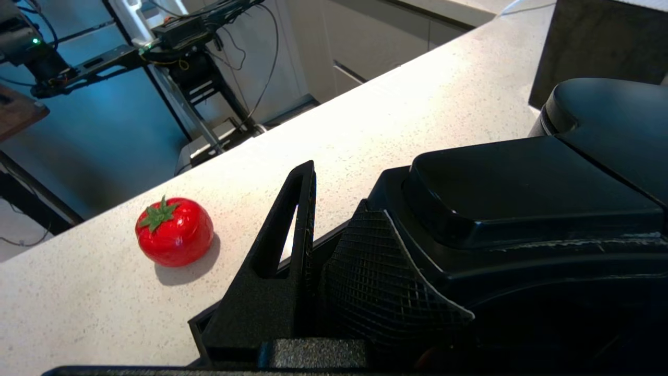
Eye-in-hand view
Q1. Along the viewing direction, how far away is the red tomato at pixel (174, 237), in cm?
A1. 35.5 cm

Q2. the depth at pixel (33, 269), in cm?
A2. 42.9 cm

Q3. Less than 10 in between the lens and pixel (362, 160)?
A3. No

